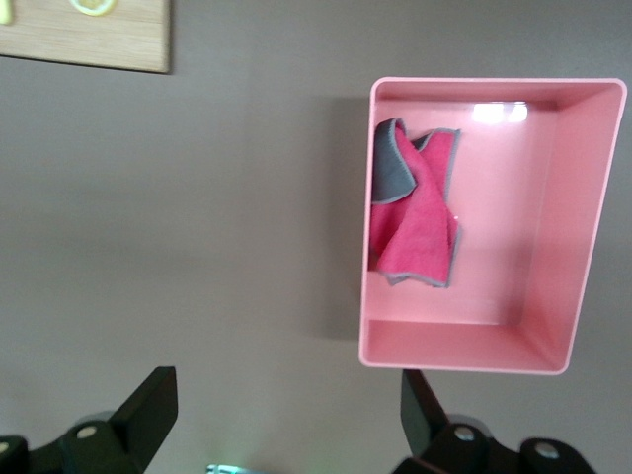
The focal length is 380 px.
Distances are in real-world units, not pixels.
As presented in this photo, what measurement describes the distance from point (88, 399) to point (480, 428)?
630mm

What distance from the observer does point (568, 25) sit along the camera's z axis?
43.7 centimetres

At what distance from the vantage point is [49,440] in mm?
653

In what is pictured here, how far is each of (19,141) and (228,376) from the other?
447mm

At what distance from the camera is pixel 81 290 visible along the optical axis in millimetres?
572

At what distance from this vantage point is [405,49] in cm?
45.6

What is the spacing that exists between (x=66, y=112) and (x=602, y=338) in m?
0.797

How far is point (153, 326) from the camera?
1.899ft

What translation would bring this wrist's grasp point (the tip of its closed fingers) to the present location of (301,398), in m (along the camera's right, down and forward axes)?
(-0.015, 0.189, 0.429)

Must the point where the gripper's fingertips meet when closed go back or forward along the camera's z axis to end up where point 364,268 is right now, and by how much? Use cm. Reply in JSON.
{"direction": "forward", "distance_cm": 26.1}

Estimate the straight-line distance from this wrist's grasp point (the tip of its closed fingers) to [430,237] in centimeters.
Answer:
33.9

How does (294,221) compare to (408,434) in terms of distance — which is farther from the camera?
(294,221)

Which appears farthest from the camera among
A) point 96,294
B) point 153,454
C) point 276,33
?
point 96,294

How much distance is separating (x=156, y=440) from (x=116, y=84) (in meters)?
0.494

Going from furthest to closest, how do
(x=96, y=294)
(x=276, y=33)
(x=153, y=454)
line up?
(x=96, y=294)
(x=276, y=33)
(x=153, y=454)

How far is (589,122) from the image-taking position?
0.407 meters

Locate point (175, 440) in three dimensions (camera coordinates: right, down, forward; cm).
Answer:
(-23.9, 33.8, 63.3)

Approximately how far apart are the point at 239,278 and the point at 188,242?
3.49 inches

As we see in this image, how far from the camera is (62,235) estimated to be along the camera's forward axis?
551 mm

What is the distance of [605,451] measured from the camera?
0.577 metres

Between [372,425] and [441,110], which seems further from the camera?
[372,425]

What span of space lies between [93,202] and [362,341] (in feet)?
1.364

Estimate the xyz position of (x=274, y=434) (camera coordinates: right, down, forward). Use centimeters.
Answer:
(-7.2, 31.8, 61.5)

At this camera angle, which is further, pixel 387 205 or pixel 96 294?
pixel 96 294

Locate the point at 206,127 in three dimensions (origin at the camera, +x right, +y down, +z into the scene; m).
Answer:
(-0.145, -0.144, 0.497)

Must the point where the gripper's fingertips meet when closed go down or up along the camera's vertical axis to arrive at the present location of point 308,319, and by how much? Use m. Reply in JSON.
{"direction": "down", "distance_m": 0.058}

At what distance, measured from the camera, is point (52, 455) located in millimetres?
101
